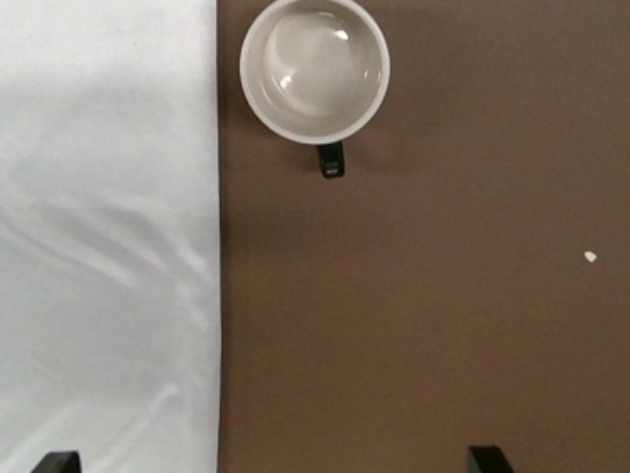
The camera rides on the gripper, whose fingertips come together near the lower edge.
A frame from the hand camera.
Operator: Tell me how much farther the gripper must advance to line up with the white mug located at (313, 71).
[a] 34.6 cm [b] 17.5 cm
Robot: a
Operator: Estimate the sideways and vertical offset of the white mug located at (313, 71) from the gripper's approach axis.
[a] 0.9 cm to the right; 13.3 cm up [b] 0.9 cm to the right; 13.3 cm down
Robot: a
